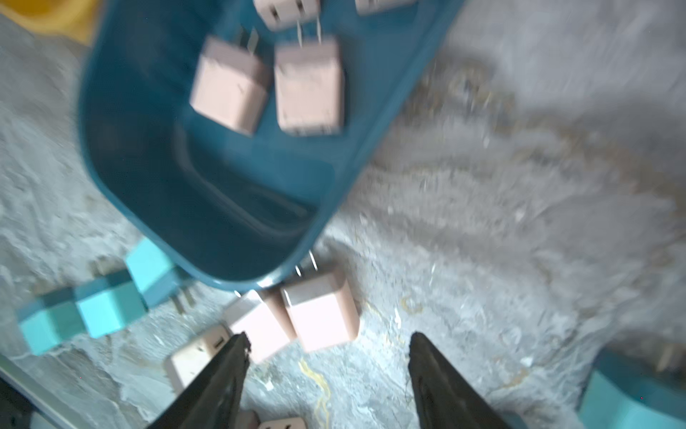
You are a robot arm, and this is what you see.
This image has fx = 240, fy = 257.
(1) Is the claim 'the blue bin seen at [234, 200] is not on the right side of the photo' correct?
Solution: Yes.
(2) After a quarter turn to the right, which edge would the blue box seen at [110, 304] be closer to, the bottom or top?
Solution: Top.
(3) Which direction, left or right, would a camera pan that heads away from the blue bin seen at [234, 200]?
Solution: Right.
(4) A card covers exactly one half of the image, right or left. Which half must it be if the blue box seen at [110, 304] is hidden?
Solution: Left.
